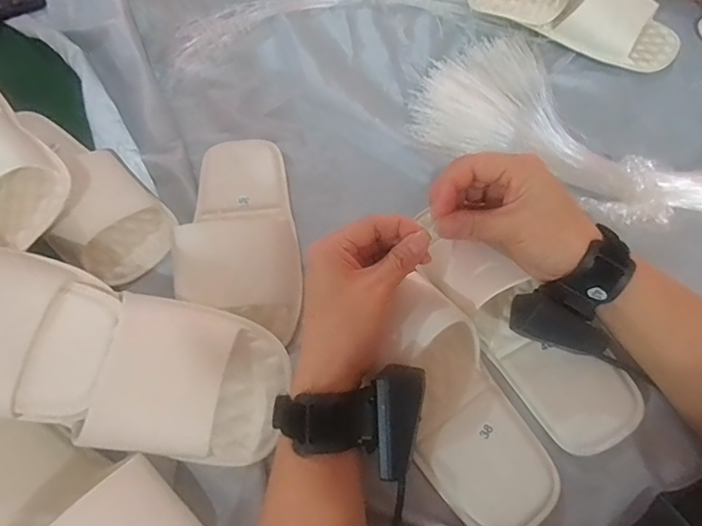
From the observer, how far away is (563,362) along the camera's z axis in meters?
0.38

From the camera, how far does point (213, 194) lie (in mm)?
491

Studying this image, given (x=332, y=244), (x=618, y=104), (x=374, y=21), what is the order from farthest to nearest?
(x=374, y=21) > (x=618, y=104) > (x=332, y=244)

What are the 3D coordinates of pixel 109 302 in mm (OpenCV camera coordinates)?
(-162, 27, 365)

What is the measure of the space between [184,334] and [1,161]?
0.18 meters

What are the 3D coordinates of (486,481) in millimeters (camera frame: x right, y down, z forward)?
(98, 155, 355)

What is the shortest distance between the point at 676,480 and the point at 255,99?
526mm

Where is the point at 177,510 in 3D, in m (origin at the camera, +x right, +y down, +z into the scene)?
(-0.111, 0.162, 0.347)

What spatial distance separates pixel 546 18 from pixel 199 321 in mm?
499

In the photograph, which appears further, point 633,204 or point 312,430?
point 633,204

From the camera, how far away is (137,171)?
0.52 metres

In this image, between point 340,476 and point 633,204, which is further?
point 633,204

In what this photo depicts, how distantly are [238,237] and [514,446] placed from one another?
0.27 meters

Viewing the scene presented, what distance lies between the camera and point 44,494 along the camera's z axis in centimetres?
35.7

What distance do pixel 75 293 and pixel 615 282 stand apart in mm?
368

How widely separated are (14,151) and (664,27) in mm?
667

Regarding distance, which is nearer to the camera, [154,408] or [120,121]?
[154,408]

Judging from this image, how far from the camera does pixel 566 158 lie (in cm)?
46.6

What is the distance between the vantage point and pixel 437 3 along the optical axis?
61.1 cm

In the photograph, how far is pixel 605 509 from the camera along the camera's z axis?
0.35 metres

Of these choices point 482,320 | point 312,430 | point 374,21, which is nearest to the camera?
point 312,430

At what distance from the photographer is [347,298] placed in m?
0.34

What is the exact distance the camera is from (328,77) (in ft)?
1.85
